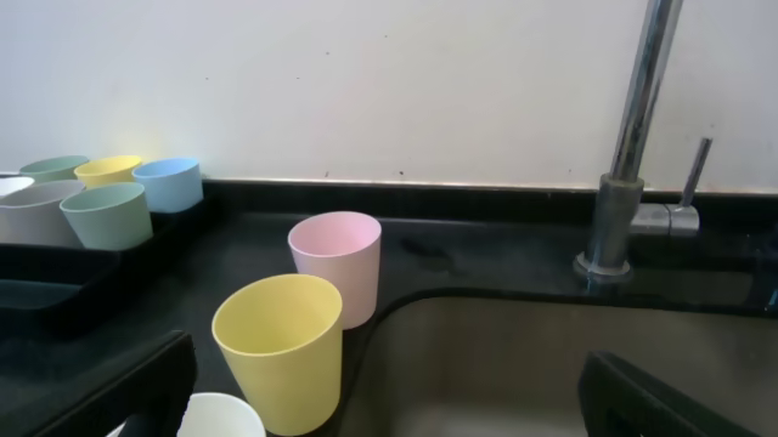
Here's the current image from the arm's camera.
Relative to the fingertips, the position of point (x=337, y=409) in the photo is lower.
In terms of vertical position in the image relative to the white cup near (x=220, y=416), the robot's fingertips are further up.
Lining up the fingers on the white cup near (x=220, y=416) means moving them 8 centimeters to the left and 9 centimeters down.
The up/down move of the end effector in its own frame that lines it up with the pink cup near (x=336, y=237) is 11 centimeters down.
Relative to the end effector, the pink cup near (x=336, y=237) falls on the left.
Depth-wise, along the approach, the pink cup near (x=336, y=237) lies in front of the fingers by 24 centimeters.
